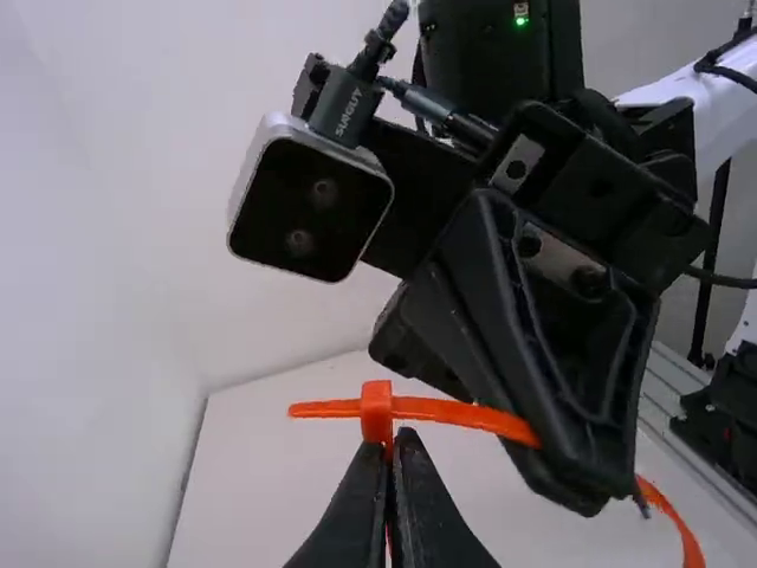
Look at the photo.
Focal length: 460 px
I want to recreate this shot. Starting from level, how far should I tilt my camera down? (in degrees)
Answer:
24 deg
